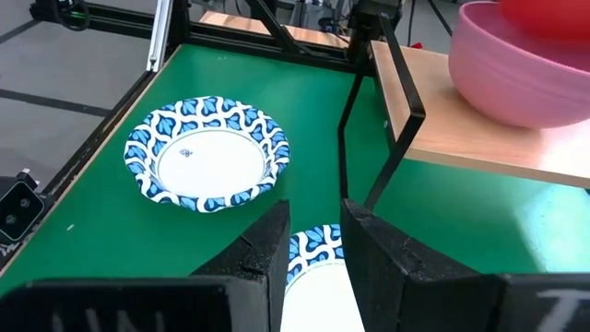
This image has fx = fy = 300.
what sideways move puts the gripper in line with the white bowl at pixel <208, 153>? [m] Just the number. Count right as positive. -0.12
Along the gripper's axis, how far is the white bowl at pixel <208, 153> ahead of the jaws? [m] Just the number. 0.28
